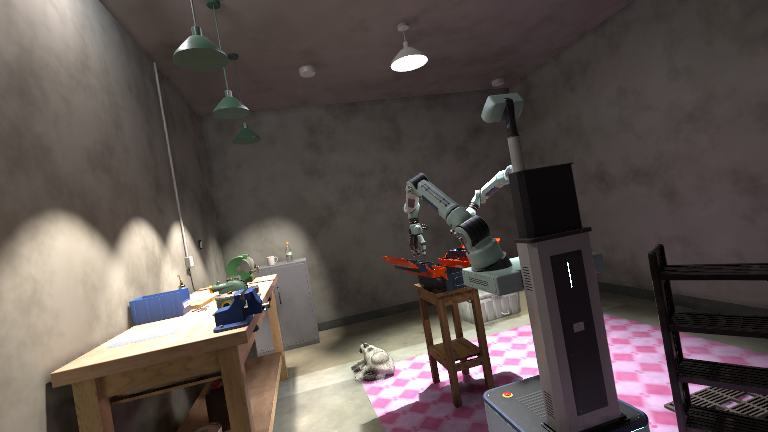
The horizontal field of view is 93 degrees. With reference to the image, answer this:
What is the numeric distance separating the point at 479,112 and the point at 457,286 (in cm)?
342.3

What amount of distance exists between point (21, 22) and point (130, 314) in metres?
1.314

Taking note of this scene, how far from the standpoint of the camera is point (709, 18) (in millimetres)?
2674

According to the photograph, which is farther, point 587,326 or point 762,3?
point 762,3

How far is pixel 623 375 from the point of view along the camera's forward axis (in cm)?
225.3

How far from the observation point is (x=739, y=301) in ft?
9.143

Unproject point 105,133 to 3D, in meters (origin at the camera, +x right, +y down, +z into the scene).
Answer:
(-1.446, -0.428, 1.908)

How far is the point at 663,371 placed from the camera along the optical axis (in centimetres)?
222.1

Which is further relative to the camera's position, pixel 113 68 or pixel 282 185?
pixel 282 185

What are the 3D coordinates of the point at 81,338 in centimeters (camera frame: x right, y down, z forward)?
(-117.9, 47.7, 143.2)

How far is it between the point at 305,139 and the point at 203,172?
1200 millimetres

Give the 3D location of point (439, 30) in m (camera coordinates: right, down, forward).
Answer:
(0.474, -1.584, 3.138)

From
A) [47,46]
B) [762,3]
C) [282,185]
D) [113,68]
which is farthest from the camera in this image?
[282,185]

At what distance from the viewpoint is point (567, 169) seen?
1.448 meters

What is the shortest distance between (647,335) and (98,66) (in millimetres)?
3961

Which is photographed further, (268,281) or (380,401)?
(268,281)

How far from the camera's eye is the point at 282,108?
4398mm

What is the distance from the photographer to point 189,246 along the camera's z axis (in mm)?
3009

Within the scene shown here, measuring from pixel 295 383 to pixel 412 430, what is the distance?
1.283 metres

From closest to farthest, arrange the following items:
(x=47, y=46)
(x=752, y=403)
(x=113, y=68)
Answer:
(x=47, y=46)
(x=752, y=403)
(x=113, y=68)

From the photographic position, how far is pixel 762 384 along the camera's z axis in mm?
1431

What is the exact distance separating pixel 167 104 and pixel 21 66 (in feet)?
5.964

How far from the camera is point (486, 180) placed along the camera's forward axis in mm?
4966
